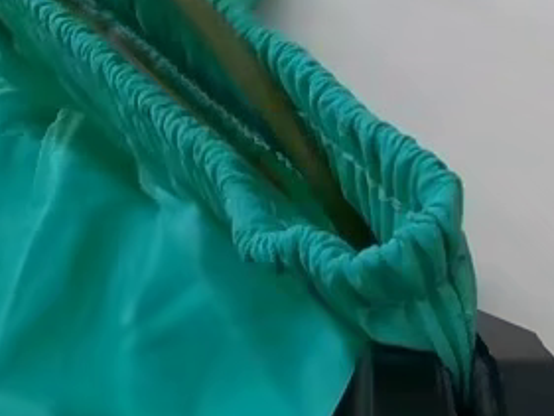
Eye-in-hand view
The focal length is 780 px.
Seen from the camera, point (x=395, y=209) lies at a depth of 87 millimetres.
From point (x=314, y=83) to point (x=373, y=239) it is 21 millimetres.
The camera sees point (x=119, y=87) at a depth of 137 millimetres.
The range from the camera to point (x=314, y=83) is 98 millimetres.
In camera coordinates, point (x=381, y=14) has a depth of 280 millimetres.
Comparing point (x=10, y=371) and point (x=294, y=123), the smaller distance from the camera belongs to point (x=294, y=123).
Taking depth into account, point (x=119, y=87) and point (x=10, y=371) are 75 millimetres apart.
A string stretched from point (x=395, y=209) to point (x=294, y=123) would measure 23 millimetres.
